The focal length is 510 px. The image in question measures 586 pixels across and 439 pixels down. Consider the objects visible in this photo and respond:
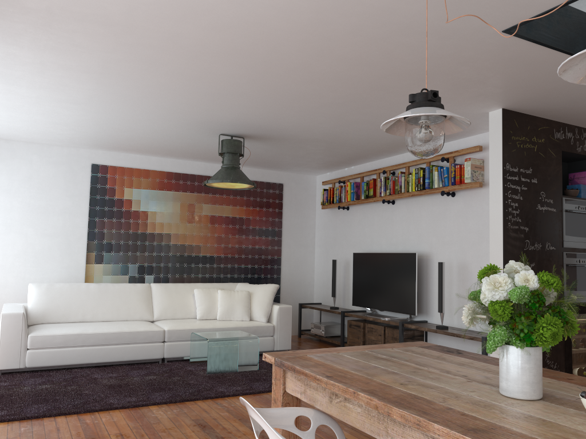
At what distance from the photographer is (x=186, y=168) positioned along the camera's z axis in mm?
7119

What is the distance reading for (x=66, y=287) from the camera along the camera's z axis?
564 centimetres

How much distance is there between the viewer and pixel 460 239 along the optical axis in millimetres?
5396

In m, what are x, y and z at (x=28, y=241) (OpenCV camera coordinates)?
(-3.19, 0.27, 6.14)

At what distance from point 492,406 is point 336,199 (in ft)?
19.0

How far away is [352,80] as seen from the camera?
380cm

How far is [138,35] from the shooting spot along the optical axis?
3.10 meters

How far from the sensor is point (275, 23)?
2904 mm

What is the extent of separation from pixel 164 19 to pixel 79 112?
2365 millimetres

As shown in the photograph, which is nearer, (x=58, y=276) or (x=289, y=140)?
(x=289, y=140)

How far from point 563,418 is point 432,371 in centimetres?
61

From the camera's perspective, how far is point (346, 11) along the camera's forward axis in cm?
274

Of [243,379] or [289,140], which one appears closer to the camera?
[243,379]

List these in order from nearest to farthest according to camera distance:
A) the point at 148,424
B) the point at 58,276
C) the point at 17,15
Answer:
the point at 17,15 < the point at 148,424 < the point at 58,276

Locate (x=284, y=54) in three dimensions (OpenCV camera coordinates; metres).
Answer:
(-0.05, -1.09, 3.33)

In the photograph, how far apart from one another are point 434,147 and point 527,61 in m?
1.75

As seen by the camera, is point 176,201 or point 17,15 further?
point 176,201

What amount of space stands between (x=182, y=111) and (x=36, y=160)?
2632 mm

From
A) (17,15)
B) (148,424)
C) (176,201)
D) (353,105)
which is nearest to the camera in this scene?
(17,15)

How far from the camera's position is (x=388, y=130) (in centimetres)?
227

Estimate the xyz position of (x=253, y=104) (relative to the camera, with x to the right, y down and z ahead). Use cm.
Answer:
(-34, -101, 445)

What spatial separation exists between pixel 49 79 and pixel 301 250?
4737 millimetres

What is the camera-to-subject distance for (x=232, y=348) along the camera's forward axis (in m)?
5.08
